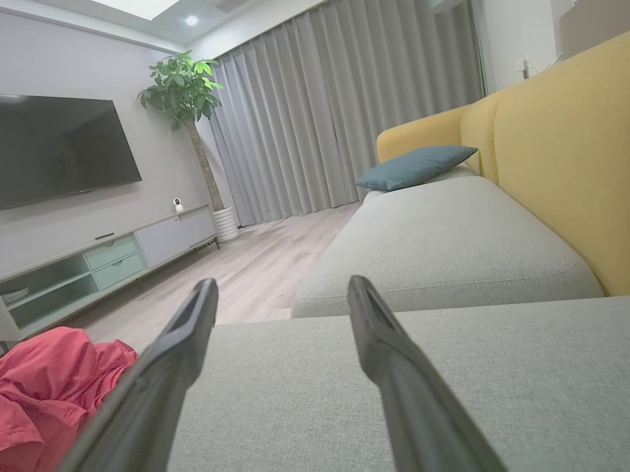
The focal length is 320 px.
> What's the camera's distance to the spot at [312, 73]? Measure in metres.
3.721 m.
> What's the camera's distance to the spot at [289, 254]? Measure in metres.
2.411 m.
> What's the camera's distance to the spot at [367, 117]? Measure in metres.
3.687 m.
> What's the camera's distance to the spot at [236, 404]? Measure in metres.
0.335 m.
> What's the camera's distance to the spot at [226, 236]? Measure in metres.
3.664 m.
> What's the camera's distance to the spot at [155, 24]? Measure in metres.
3.407 m.
